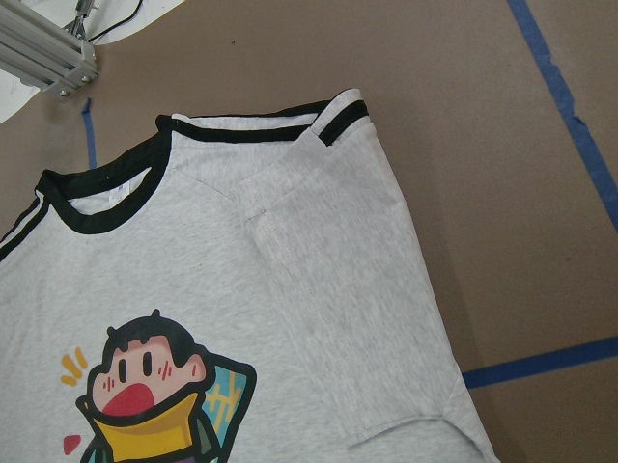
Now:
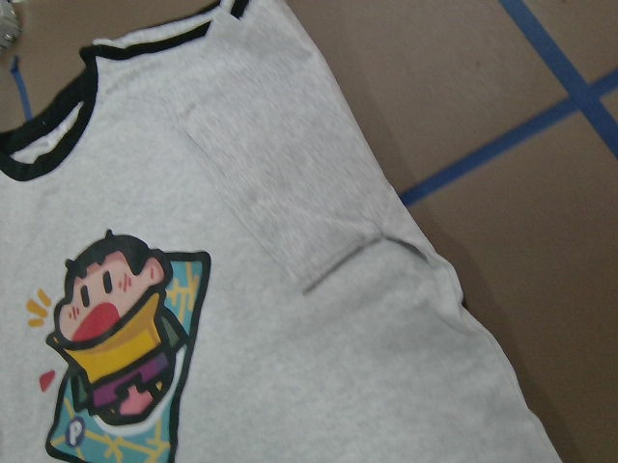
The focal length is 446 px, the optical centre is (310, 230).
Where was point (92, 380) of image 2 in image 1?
[116, 459]
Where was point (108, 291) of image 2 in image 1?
[147, 374]
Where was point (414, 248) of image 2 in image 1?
[473, 443]
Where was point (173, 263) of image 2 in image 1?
[217, 367]
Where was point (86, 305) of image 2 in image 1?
[122, 380]
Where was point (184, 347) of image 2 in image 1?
[216, 459]
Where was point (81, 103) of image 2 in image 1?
[148, 169]
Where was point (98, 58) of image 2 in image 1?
[174, 132]
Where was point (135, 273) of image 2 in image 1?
[177, 364]
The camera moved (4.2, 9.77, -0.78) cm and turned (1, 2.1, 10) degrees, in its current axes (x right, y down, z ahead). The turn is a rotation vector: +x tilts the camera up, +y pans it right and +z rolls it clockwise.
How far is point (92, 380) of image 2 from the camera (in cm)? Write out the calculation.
In image 1: (116, 459)
Lens distortion: small
Corrected for the turn = (116, 459) rotated by (-1, -2.1, -10) degrees = (139, 505)
Parallax in y = 505 - 380 = 125 px
Pixels from centre = 505 - 230 = 275 px
Depth = (focal length * move down - pixels from centre * move ahead) / parallax = (446 * 9.77 - 275 * (-0.78)) / 125 = (4357.42 - (-214.5)) / 125 = 4571.92 / 125 = 36.6 cm
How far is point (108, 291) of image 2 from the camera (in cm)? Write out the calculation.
In image 1: (147, 374)
Lens distortion: small
Corrected for the turn = (147, 374) rotated by (-1, -2.1, -10) degrees = (156, 413)
Parallax in y = 413 - 291 = 122 px
Pixels from centre = 413 - 230 = 183 px
Depth = (focal length * move down - pixels from centre * move ahead) / parallax = (446 * 9.77 - 183 * (-0.78)) / 122 = (4357.42 - (-142.74)) / 122 = 4500.16 / 122 = 36.9 cm
